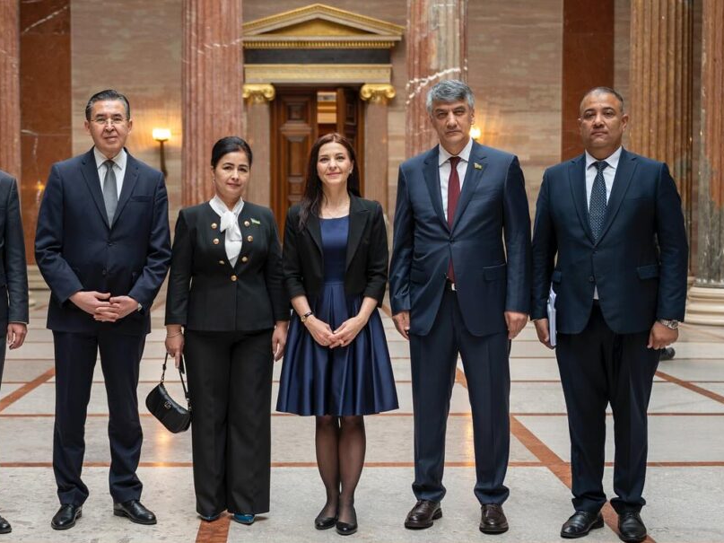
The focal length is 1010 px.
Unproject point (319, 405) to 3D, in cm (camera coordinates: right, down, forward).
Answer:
(-19, 59, 445)

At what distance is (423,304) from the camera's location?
4547 mm

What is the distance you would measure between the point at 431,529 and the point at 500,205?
1460 millimetres

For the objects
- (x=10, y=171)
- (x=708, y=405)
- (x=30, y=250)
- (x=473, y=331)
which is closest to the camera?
(x=473, y=331)

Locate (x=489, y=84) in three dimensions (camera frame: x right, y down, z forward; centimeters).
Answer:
(262, -385, 2108)

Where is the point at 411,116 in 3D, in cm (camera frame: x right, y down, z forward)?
(68, -216, 1416)

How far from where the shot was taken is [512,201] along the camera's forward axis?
4550 mm

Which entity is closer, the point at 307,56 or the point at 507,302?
the point at 507,302

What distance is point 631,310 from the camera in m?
4.39

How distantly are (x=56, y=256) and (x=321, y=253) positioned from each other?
46.3 inches

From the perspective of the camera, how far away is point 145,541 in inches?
166

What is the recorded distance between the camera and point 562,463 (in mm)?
5721

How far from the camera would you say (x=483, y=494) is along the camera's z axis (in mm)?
4526

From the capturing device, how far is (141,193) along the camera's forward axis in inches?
180

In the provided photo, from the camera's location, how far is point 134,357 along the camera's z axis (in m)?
4.57

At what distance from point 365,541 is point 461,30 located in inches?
407

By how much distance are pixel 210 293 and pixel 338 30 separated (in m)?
16.6

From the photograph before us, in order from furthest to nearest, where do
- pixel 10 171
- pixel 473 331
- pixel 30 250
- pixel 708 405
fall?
pixel 30 250, pixel 10 171, pixel 708 405, pixel 473 331

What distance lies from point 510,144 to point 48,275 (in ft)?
57.4

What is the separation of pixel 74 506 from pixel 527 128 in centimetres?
1774

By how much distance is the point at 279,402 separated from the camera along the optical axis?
4.46 m

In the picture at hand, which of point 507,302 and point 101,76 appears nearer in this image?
point 507,302

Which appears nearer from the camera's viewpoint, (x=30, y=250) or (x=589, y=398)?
(x=589, y=398)
